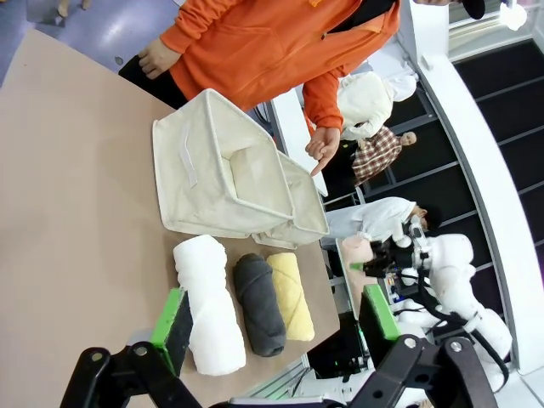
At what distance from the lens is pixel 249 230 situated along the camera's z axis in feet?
2.095

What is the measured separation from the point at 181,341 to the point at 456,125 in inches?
185.15

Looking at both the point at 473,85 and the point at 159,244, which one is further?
the point at 473,85

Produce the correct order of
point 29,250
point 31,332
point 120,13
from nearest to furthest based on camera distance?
point 31,332
point 29,250
point 120,13

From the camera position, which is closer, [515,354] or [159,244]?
[159,244]

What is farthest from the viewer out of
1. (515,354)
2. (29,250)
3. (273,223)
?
(515,354)

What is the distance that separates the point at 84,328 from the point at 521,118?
16.723ft

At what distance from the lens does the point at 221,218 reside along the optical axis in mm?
519

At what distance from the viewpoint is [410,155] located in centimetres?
436.3

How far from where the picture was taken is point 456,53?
12.036 feet

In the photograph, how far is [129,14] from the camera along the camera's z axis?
1.783 m

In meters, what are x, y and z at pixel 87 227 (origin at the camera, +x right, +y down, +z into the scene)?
(-0.241, 0.024, 0.356)

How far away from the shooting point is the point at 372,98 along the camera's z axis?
6.486ft

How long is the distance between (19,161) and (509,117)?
5.043m

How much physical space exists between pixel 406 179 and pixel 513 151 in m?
1.758

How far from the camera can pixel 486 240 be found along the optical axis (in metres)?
3.688

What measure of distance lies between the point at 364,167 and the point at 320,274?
2.447 m

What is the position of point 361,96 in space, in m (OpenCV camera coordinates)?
(0.628, -0.783, 1.990)

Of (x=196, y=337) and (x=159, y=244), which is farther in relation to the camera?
(x=159, y=244)

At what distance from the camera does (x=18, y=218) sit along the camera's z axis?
0.265 m

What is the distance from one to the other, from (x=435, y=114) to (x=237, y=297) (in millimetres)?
4615

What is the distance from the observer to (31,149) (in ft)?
0.991

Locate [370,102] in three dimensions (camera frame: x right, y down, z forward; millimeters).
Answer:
(688, -742, 1988)
